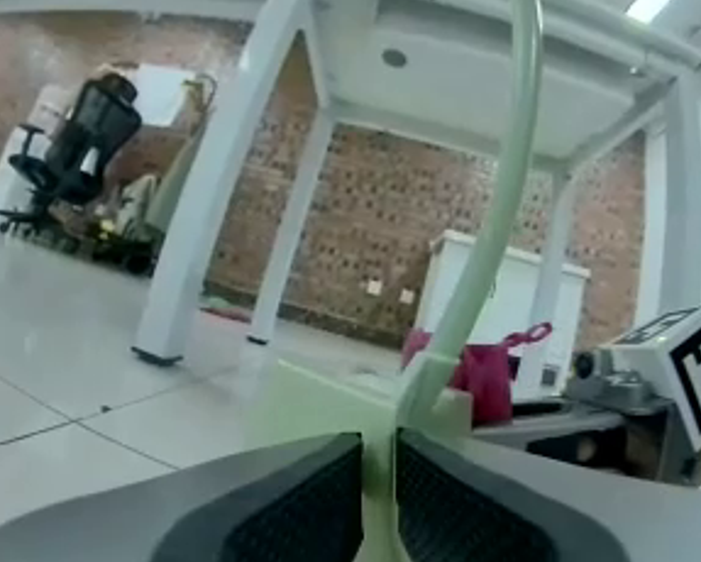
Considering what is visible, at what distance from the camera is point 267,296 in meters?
0.964

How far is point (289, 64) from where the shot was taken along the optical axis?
113.06 inches

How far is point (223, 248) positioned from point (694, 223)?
2.694m

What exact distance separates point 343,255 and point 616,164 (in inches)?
100.49

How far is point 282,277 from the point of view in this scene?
976 millimetres

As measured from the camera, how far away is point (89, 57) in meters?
2.918

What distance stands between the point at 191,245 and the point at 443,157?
2.648 m

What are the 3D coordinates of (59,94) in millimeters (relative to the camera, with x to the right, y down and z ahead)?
(-2715, -1664, 2688)

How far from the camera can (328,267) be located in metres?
2.662

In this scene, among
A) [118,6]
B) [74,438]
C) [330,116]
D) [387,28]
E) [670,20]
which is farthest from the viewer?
[118,6]

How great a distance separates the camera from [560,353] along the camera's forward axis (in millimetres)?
2144

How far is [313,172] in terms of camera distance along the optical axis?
3.317 ft

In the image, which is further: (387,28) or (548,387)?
(548,387)

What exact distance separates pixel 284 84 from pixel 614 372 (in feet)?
10.604

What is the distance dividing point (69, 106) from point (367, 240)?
9.803ft

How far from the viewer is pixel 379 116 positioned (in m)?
1.027

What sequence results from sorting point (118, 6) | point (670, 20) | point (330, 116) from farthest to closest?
1. point (118, 6)
2. point (670, 20)
3. point (330, 116)

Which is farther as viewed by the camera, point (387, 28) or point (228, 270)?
point (228, 270)

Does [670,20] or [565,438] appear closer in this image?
[565,438]

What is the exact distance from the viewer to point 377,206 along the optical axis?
2.716 m

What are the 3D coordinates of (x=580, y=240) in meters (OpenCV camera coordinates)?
(1.851, -0.304, 2.664)

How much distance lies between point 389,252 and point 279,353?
6.099 ft

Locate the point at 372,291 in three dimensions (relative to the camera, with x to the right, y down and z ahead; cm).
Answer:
(15.8, 8.1, 264.1)
